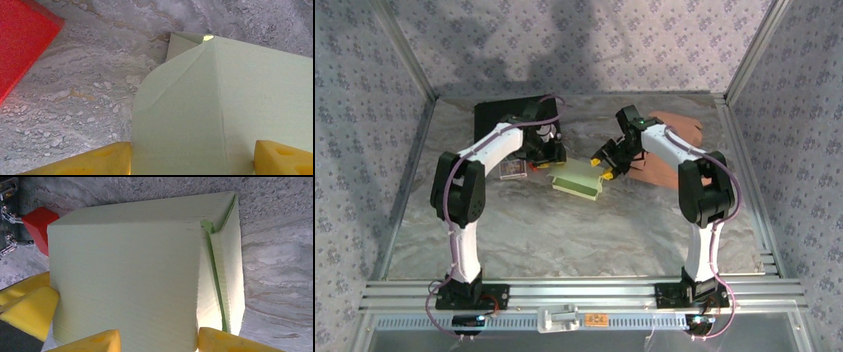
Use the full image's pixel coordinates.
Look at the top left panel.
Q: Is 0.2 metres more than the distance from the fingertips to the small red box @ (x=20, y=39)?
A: Yep
